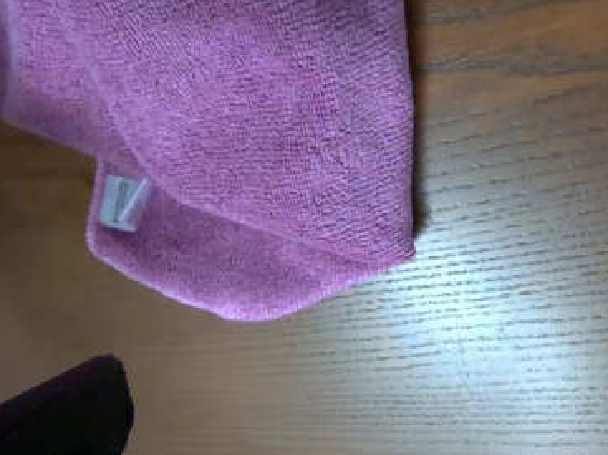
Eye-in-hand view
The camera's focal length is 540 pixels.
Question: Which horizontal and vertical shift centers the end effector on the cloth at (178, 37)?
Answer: left: 59 mm, up: 52 mm

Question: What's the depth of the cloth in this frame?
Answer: 152 mm

